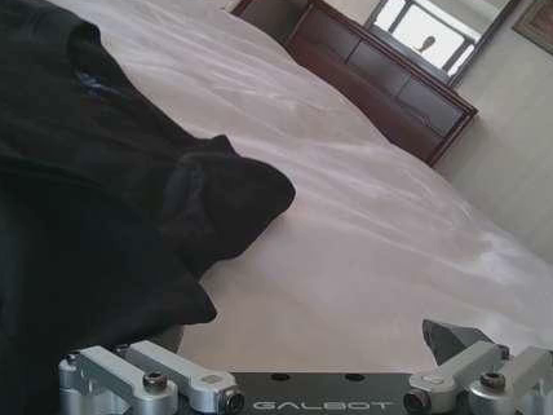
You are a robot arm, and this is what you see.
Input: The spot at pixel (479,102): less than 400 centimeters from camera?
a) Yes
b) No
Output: a)
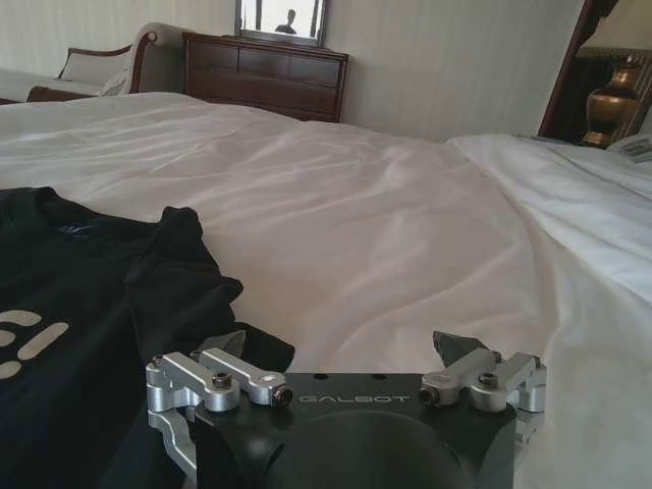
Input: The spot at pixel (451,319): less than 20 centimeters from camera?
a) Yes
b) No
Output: b)
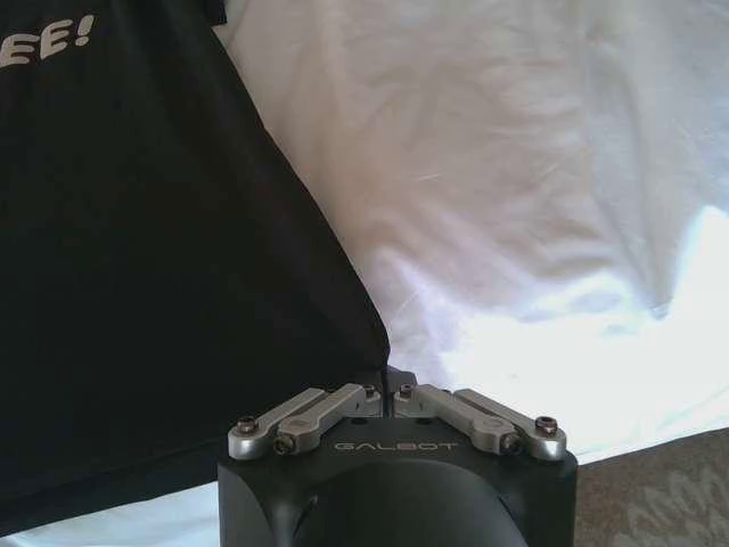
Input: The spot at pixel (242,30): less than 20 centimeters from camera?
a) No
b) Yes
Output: a)
